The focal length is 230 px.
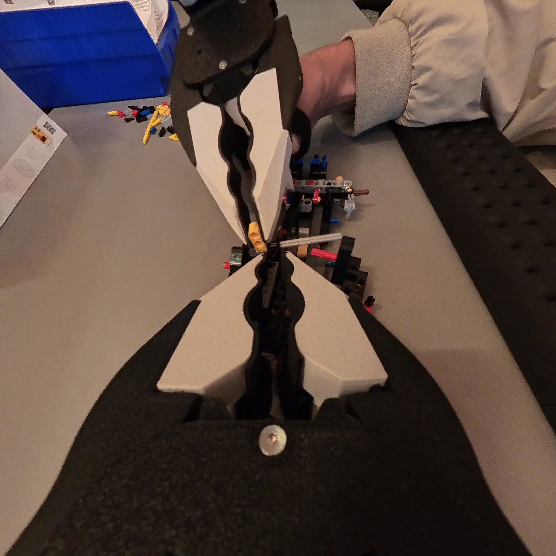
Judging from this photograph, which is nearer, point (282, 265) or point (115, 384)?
point (115, 384)

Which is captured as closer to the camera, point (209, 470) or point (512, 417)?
point (209, 470)

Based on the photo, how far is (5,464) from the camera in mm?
137

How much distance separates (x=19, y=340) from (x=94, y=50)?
386 mm

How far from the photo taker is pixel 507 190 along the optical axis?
0.667 feet

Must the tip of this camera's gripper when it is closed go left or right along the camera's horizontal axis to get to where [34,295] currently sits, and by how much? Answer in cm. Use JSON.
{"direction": "left", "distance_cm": 20.5}

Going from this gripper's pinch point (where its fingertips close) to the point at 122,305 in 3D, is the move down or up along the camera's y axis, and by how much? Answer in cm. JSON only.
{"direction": "down", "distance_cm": 3.7}

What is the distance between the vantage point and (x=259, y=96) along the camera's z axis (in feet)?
0.462

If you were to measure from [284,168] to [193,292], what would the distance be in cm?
11.8

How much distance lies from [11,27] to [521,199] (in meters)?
0.594

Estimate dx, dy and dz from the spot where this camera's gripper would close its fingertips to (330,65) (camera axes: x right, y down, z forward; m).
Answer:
(0.050, -0.188, 0.069)

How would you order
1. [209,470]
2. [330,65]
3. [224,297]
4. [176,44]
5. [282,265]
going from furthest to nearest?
1. [330,65]
2. [176,44]
3. [282,265]
4. [224,297]
5. [209,470]

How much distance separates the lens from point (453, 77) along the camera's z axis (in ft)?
0.728

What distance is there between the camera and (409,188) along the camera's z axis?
0.241 meters

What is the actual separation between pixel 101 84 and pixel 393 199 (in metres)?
0.452

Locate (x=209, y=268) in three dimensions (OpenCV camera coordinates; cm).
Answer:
(-6.0, -0.8, 20.2)

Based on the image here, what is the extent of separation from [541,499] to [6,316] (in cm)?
36.8

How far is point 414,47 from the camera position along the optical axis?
0.223 meters

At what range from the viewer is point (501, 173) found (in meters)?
0.215

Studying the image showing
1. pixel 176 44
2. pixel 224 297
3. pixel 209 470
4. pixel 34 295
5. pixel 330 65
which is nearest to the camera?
pixel 209 470

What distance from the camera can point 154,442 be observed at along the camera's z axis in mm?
49

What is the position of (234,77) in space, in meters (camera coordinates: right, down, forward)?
(-0.028, -0.130, 0.151)

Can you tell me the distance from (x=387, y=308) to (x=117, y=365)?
0.199m

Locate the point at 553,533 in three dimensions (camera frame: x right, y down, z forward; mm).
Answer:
(133, 124, 113)

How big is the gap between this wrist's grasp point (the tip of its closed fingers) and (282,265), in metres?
0.022

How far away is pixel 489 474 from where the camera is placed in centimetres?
12.5

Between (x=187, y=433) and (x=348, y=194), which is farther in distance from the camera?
(x=348, y=194)
